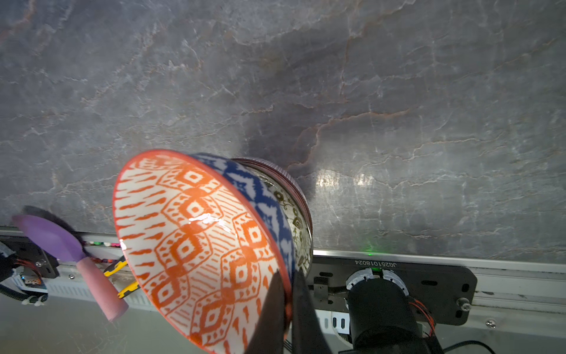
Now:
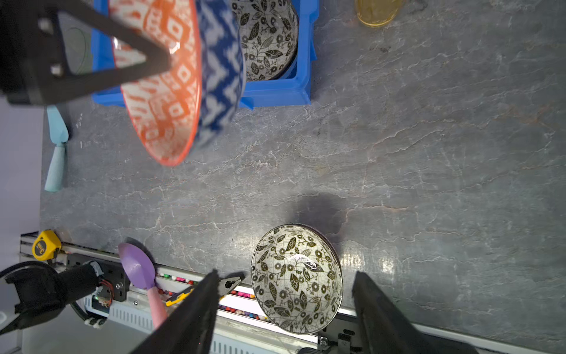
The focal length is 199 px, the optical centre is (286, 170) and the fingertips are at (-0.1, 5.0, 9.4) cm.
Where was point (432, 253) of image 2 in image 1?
[436, 172]
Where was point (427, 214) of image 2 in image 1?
[437, 116]
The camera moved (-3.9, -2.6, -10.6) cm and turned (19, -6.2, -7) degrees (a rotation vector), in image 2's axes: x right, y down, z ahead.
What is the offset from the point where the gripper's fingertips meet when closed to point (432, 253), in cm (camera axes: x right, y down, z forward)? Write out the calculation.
In image 1: (436, 172)
Lens distortion: small
With the camera's turn undone = (436, 172) rotated by (-19, 6.2, 7) degrees = (482, 269)
Parallax in x = 482 - 432 = 50 px
Pixels from centre = 482 - 286 = 196 px
Depth = (focal length * move right - pixels from centre * move ahead) / parallax = (199 * (-3.9) - 196 * (-10.6)) / 50 = (-776.1 - (-2077.6)) / 50 = 1301.5 / 50 = 26.0 cm
Right of the camera ~ 19.1 cm
Down from the camera ~ 10.2 cm
Offset = (right, down, depth) - fingertips = (19.1, 10.2, 26.0) - (-0.1, 5.0, 9.4) = (19.2, 5.2, 16.6) cm
Is that point where the fingertips would close? no
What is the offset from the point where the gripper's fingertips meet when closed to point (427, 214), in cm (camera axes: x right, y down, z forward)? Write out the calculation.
In image 1: (437, 116)
Lens distortion: small
With the camera's turn undone = (437, 116) rotated by (-19, 6.2, 7) degrees = (472, 203)
Parallax in x = 472 - 427 = 45 px
Pixels from centre = 472 - 286 = 186 px
Depth = (focal length * move right - pixels from centre * move ahead) / parallax = (199 * (-3.9) - 186 * (-10.6)) / 45 = (-776.1 - (-1971.6)) / 45 = 1195.5 / 45 = 26.6 cm
Right of the camera ~ 18.9 cm
Down from the camera ~ 5.5 cm
Offset = (right, down, depth) - fingertips = (18.9, 5.5, 26.6) - (-0.1, 5.0, 9.4) = (19.0, 0.5, 17.2) cm
Is that point where the fingertips would close? no
